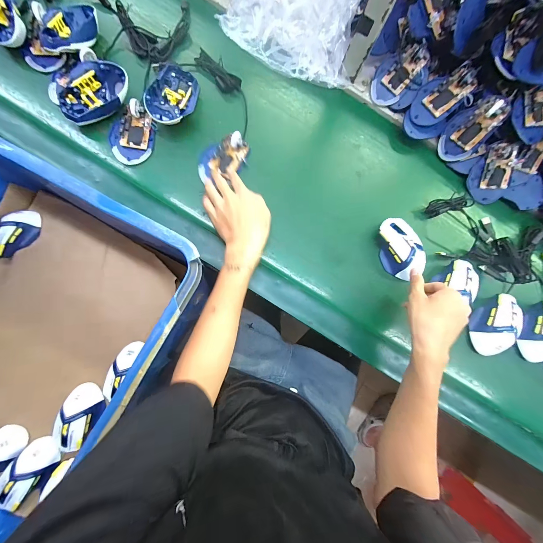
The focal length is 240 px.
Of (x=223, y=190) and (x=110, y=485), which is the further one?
(x=223, y=190)

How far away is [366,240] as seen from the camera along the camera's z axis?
1.534 ft

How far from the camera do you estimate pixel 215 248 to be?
418mm

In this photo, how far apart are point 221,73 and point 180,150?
0.549ft

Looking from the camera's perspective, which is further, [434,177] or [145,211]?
[434,177]

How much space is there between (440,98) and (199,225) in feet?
1.63

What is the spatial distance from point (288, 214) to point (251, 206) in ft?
0.32

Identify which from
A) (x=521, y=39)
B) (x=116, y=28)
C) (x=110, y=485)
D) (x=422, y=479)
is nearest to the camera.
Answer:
(x=110, y=485)

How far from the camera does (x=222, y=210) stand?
0.38 m

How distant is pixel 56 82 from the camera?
0.41m

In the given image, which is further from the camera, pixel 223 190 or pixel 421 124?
pixel 421 124

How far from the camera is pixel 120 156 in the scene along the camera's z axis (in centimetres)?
42.1

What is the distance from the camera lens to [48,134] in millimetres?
408

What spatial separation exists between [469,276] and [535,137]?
270 mm

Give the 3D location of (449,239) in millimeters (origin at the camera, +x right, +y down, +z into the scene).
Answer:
(357, -65, 482)

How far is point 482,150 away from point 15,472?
1.05 metres

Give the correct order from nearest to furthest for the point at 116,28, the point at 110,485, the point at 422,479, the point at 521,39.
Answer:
1. the point at 110,485
2. the point at 422,479
3. the point at 521,39
4. the point at 116,28

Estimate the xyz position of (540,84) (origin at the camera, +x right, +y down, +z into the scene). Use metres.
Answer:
(0.444, -0.309, 0.396)

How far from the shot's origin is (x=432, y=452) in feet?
1.08

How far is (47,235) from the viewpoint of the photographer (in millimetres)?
529

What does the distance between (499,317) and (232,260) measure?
483 mm

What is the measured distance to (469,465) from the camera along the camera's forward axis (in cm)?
117.9

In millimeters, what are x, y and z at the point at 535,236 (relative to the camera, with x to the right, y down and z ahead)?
(521, -68, 474)
